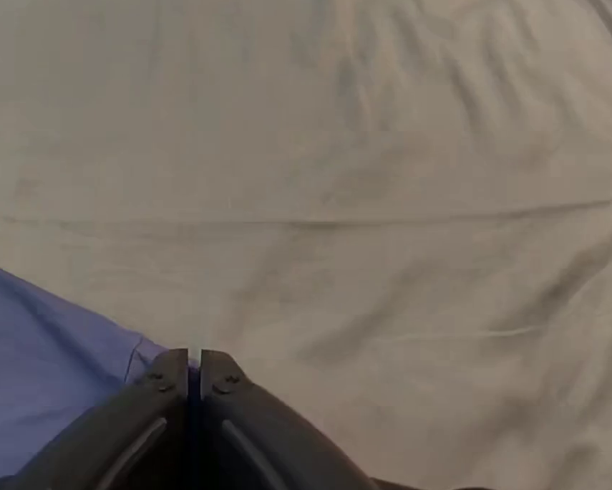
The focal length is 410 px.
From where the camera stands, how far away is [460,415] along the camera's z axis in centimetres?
15.7

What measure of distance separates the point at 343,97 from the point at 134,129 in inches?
4.27

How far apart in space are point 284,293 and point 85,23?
0.668ft

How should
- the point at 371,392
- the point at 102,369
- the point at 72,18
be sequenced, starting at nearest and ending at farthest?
1. the point at 102,369
2. the point at 371,392
3. the point at 72,18

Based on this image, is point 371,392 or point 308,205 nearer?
point 371,392

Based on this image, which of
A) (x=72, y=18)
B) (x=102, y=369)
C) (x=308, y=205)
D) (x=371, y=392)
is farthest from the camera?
(x=72, y=18)

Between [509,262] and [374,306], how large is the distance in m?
0.073

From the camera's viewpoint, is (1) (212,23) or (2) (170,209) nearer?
(2) (170,209)

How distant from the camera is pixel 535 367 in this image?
0.169m

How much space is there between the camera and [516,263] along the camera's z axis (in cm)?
18.5

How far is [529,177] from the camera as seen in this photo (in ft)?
0.674

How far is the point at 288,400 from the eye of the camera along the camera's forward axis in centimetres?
14.9

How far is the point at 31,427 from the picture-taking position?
0.380 feet

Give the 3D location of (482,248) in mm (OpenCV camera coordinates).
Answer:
(84, 4, 185)

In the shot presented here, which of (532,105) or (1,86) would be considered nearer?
(1,86)

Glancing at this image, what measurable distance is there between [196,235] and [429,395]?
0.117m

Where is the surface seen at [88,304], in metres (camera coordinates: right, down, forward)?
(-0.085, 0.026, 0.146)

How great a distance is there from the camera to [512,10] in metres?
0.269

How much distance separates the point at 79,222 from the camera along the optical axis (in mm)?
157

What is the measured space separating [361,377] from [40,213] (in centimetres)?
15.4

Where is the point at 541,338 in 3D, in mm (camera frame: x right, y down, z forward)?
(112, 46, 174)

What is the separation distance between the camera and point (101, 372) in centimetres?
12.8

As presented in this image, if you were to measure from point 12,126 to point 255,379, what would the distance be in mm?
174
